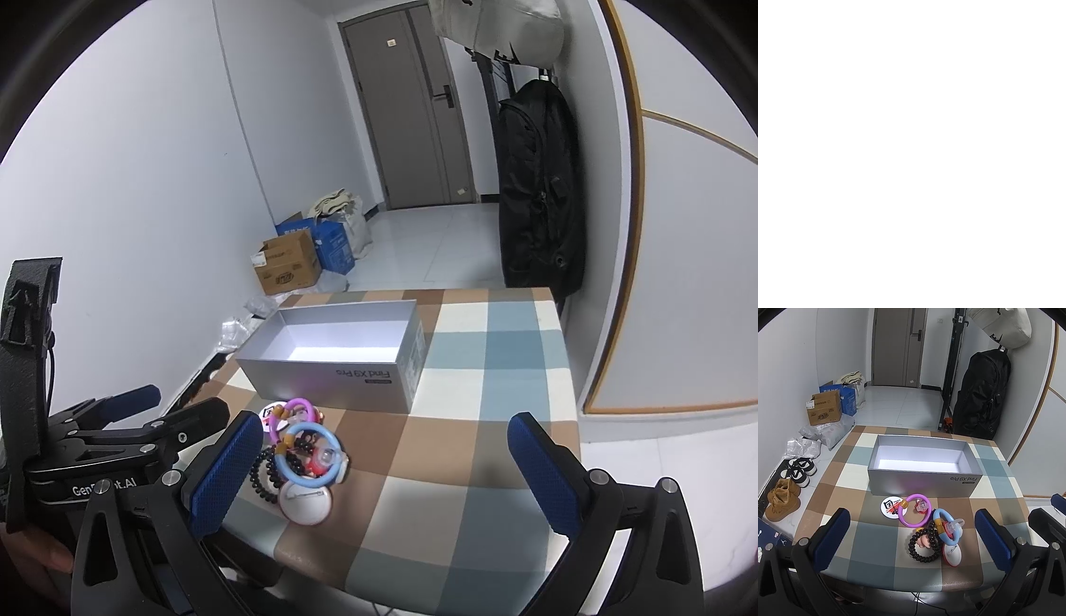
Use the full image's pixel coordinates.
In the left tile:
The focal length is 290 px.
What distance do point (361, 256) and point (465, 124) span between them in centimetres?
147.9

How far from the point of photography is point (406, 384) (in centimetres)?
24.8

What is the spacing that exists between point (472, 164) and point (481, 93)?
65.1 cm

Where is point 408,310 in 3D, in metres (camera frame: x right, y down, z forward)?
(0.022, -0.019, 0.307)

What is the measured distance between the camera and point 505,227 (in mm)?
510

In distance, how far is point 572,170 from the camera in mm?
368

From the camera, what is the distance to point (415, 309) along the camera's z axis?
0.963 ft

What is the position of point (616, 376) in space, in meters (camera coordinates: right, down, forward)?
(0.428, 0.087, 0.416)

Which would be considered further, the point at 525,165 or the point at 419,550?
the point at 525,165

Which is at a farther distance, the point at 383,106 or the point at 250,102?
the point at 383,106

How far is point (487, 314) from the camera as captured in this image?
35.2 centimetres

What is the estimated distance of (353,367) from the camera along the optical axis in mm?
239

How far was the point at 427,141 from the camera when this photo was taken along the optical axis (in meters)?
2.11

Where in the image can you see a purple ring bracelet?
(300, 407)

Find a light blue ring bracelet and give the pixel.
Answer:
(308,455)

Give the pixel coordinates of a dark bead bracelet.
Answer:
[264, 474]

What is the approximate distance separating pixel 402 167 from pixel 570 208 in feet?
7.57

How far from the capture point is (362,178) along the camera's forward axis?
2314 mm

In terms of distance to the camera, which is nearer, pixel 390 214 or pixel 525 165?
pixel 525 165

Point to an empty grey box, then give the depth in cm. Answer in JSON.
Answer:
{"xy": [331, 373], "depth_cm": 25.1}

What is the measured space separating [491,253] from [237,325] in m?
1.29
